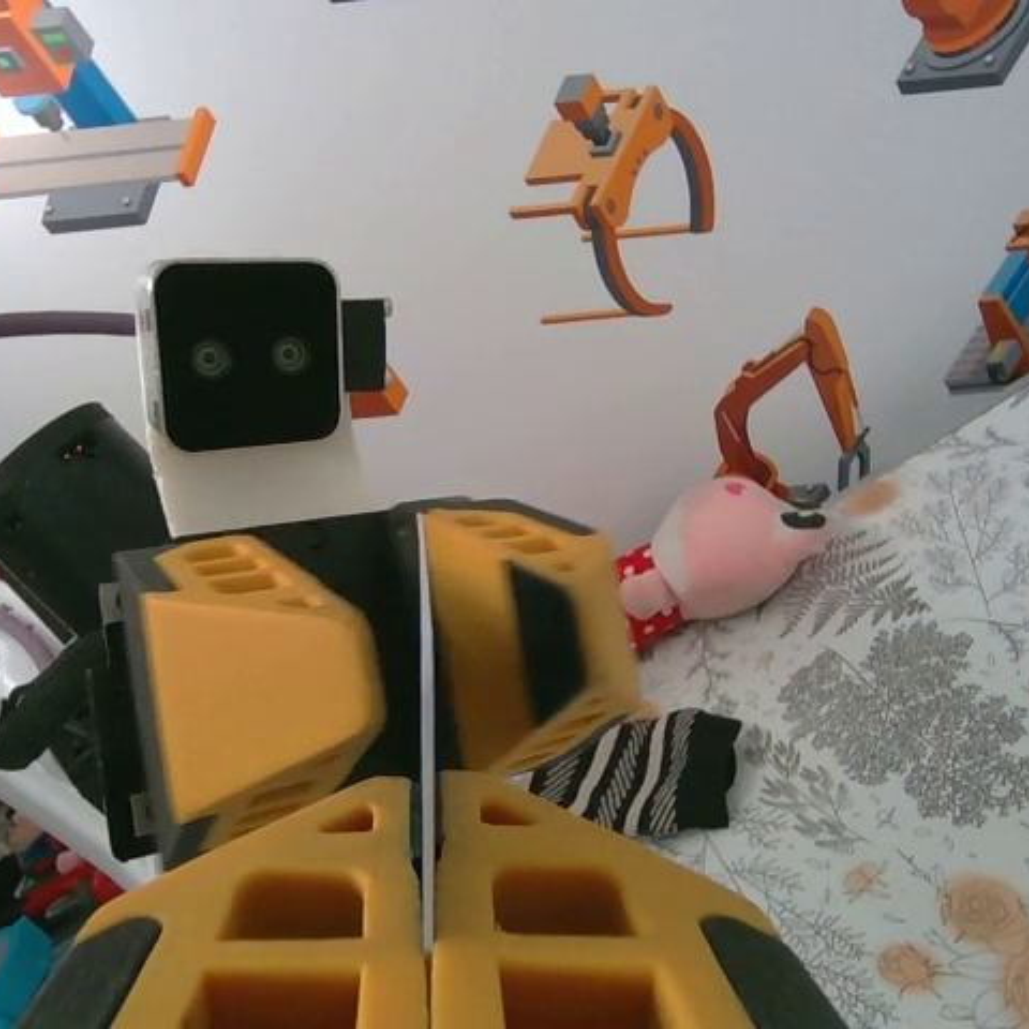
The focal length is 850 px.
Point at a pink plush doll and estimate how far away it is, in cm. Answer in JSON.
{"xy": [727, 547], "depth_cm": 55.1}
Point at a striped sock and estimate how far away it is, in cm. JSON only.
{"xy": [650, 781], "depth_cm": 50.0}
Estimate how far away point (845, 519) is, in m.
0.608
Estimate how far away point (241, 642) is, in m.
0.121
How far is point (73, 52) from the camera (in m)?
0.587
